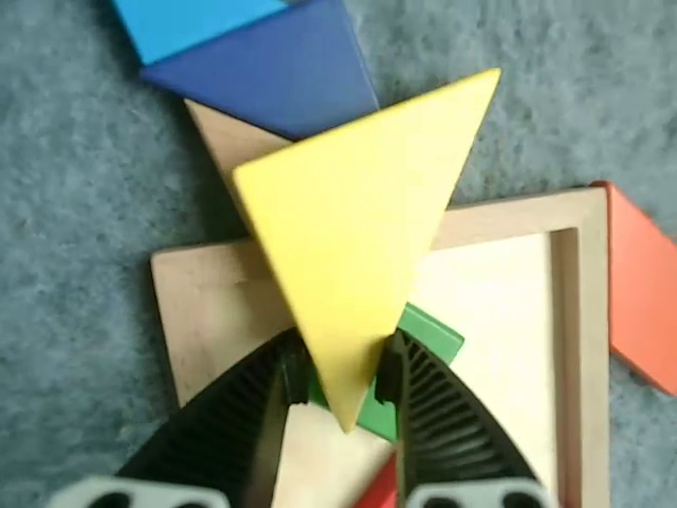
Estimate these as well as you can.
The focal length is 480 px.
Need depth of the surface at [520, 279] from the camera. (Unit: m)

It's about 0.140 m away.

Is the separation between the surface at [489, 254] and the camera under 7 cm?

No

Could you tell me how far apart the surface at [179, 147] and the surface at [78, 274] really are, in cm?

Best guess: 3.8 cm.

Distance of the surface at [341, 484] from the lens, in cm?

Close to 13.8 cm.

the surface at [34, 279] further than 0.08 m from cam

Yes

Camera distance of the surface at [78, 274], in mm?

It's 114 mm away.

